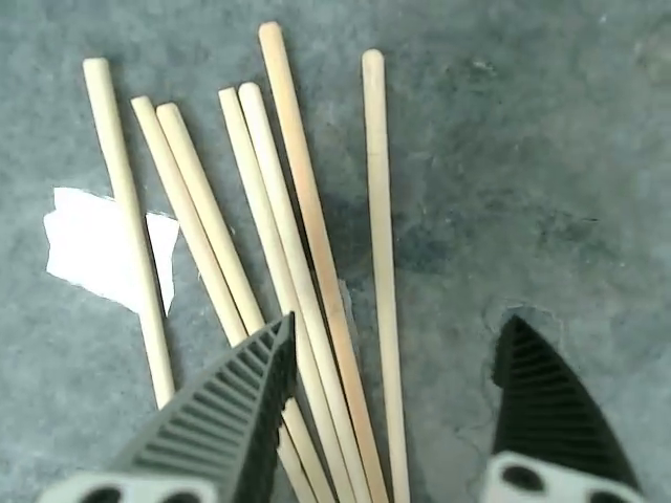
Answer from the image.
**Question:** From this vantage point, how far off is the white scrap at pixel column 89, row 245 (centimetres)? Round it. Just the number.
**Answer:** 14

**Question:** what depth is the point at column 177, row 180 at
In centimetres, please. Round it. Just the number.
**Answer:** 13

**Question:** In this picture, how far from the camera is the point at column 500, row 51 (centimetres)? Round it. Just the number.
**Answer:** 13

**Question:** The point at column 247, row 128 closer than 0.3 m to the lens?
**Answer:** Yes

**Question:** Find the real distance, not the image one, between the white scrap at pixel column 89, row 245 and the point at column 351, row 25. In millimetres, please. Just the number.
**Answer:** 94

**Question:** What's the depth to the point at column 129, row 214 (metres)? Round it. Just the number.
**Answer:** 0.13

